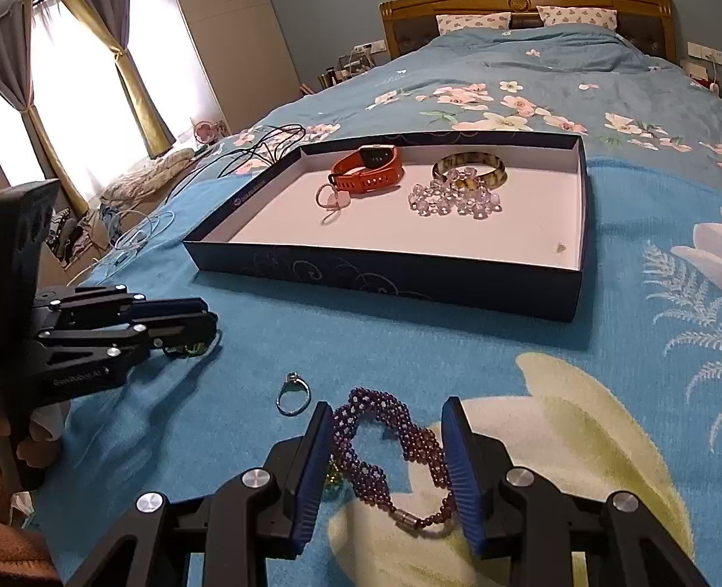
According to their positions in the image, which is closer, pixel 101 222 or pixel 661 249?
pixel 661 249

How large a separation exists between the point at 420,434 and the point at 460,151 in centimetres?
25.9

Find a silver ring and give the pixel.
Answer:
[293,392]

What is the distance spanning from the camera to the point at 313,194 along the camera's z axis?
0.342 meters

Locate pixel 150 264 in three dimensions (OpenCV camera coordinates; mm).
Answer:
(-236, -37, 355)

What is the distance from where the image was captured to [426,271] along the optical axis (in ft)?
0.574

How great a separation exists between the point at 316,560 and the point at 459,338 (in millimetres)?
117

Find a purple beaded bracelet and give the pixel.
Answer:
(384, 445)

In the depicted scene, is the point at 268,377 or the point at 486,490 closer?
the point at 486,490

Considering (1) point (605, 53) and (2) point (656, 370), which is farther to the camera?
(1) point (605, 53)

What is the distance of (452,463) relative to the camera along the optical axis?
3.79 inches

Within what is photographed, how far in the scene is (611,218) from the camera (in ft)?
0.643

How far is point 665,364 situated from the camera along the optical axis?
117mm

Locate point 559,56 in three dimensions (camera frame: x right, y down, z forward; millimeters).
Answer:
(814, -1038, 1125)

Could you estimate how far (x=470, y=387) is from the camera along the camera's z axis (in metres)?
0.145

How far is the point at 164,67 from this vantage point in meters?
1.956

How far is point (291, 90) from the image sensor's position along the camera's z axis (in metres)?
2.622

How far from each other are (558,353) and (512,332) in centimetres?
2.5

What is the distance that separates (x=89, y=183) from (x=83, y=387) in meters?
2.540
